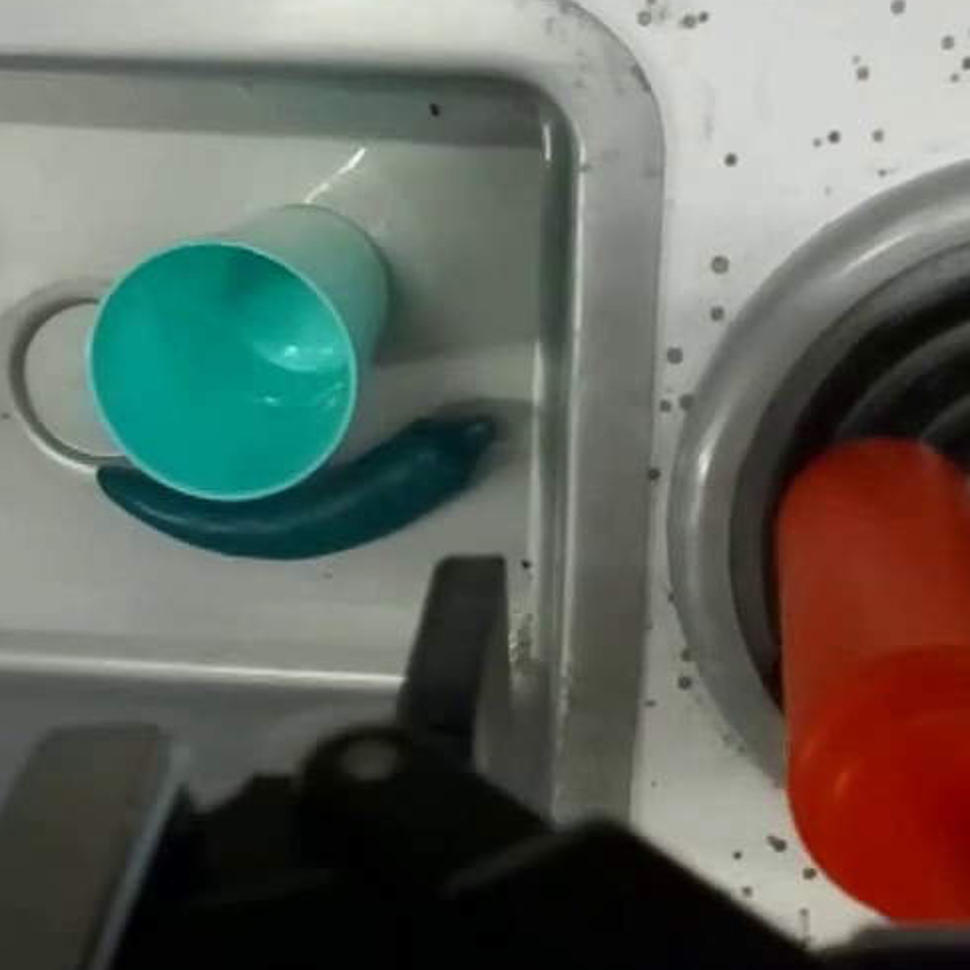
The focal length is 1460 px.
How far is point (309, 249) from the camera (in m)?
0.28
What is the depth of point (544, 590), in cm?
33.6
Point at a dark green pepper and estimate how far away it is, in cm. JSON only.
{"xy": [361, 500], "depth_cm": 32.4}
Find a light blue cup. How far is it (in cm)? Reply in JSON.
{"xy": [238, 325], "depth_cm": 27.5}
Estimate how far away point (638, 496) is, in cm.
26.2
